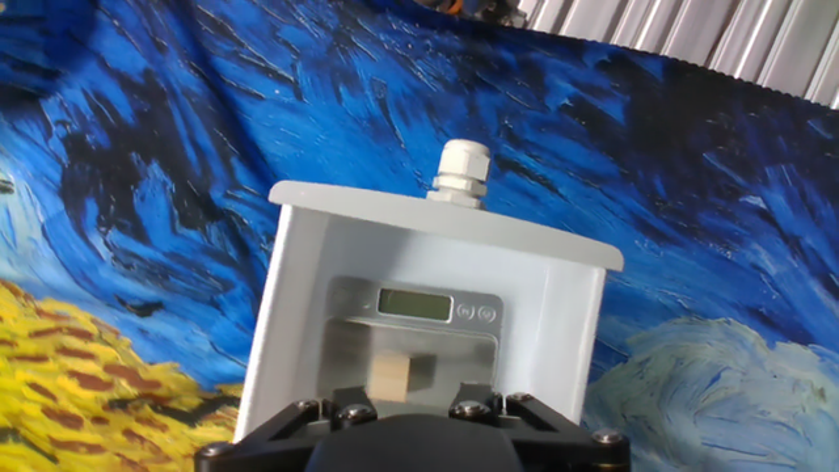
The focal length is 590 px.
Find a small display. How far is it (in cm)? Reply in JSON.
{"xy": [407, 303], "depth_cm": 34.5}
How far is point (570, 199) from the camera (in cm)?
46.2
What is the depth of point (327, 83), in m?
0.466
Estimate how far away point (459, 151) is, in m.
0.298
